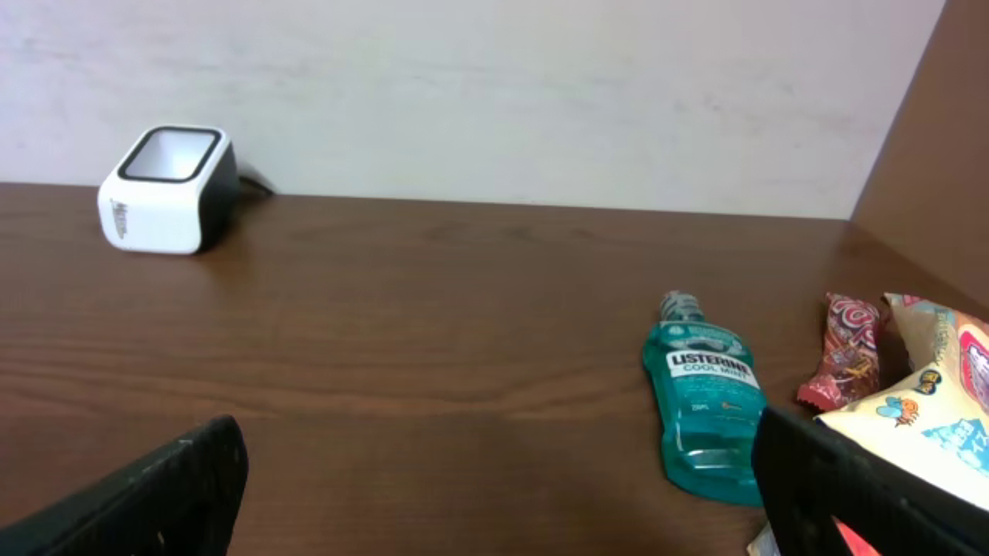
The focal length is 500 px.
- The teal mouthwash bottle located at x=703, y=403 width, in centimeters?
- 6.7 centimeters.
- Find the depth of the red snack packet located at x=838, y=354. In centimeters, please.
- 38.9 centimeters.
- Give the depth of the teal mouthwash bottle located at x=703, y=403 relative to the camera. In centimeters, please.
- 30.1 centimeters.
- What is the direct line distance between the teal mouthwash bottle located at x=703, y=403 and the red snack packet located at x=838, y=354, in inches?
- 6.7 inches.
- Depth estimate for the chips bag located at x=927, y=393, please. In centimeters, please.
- 27.5 centimeters.
